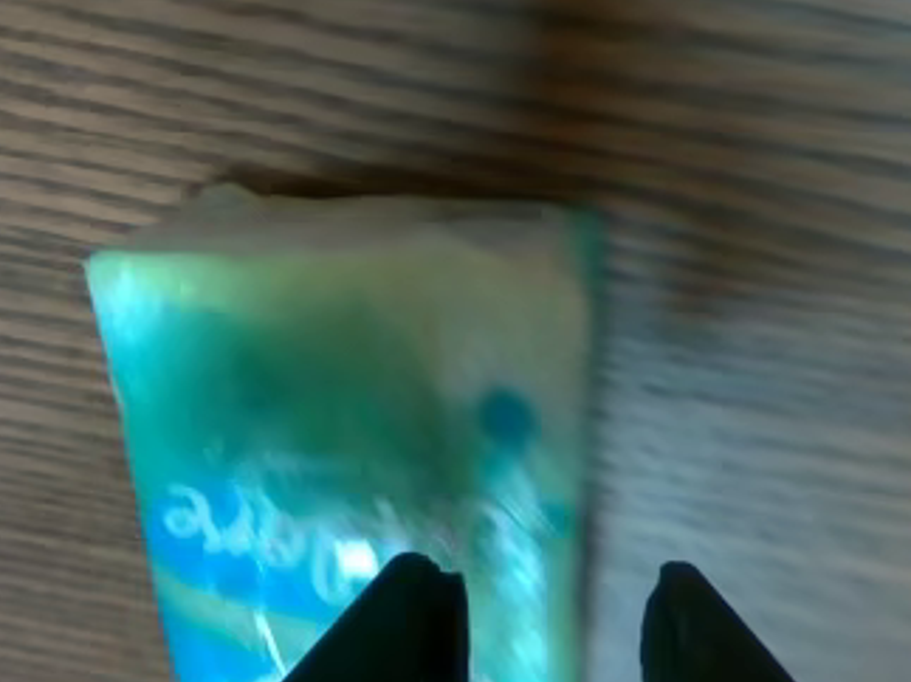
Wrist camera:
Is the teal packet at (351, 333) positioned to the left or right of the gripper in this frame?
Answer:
Left.
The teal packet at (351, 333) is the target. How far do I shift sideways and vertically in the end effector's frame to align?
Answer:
Left by 20 mm, up by 23 mm.
